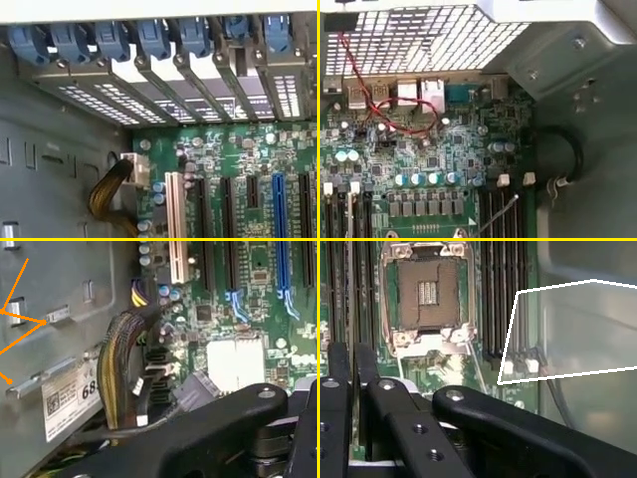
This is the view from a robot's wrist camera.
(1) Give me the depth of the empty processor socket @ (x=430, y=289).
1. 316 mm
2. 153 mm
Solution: 1.
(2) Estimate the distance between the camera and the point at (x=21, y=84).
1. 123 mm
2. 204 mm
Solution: 2.
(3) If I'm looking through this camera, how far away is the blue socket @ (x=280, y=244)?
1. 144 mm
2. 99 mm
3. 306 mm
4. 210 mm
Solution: 3.
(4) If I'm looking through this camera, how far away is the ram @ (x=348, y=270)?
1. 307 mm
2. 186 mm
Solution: 1.
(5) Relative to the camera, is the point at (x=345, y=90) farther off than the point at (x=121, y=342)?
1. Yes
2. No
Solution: 1.
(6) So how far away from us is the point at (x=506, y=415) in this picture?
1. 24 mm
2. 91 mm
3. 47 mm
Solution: 2.
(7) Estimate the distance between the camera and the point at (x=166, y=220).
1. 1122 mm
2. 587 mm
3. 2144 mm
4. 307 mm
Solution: 4.
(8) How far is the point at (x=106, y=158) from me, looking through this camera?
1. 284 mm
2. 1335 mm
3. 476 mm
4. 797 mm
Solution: 1.
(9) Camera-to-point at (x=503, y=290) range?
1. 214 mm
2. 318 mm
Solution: 2.
